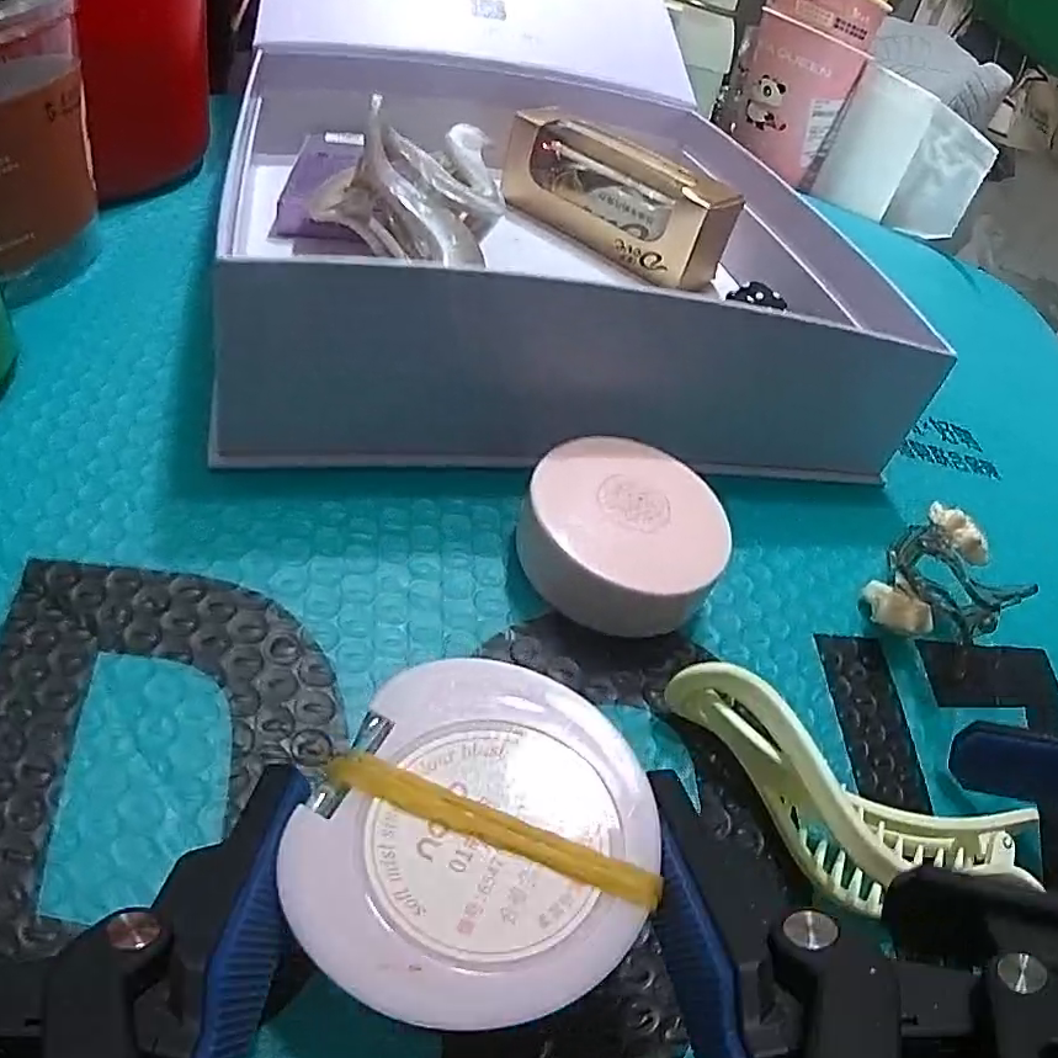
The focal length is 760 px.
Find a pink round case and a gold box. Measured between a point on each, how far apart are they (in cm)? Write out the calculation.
Pink round case: at (627, 548), depth: about 16.3 cm
Gold box: at (627, 191), depth: about 27.1 cm
Difference across the image: about 15.5 cm
Depth difference = 27.1 - 16.3 = 10.8 cm
Total distance = sqrt(difference across the image^2 + depth difference^2) = sqrt(15.5^2 + 10.8^2) = 18.9 cm
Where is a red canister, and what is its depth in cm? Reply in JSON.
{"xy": [122, 62], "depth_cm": 22.1}
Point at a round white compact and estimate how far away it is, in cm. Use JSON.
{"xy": [467, 845], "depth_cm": 9.7}
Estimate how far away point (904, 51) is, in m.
0.581
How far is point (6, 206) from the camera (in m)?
0.186
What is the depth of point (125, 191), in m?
0.265
